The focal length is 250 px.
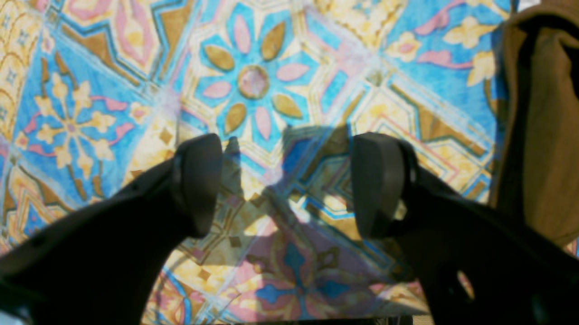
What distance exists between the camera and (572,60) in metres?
0.10

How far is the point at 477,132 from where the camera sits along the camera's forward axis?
4.68 inches

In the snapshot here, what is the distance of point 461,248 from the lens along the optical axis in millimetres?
64

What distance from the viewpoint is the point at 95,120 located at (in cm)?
14.8

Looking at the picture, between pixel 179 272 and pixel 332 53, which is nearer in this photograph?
pixel 332 53

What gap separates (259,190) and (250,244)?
3.6 centimetres

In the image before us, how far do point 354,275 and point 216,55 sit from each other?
14.8 cm

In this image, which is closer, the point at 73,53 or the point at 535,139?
the point at 535,139

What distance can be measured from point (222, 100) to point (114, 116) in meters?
0.07

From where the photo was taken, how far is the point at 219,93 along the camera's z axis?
133 millimetres

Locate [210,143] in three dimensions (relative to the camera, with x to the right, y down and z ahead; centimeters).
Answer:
(-3.4, -0.9, 10.0)

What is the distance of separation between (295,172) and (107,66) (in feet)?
0.40

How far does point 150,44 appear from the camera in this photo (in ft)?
0.43

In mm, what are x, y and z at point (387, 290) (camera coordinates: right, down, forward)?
(56, 76, 147)

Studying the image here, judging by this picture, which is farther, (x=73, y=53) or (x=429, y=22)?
(x=73, y=53)

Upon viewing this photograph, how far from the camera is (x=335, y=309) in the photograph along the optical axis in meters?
0.15

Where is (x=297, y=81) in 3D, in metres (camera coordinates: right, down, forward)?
(0.002, -0.043, 0.126)

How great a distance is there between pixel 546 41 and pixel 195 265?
0.715 feet

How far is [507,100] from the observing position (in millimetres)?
114

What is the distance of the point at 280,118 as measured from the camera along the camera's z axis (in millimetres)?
132

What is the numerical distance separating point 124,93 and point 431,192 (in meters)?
0.16
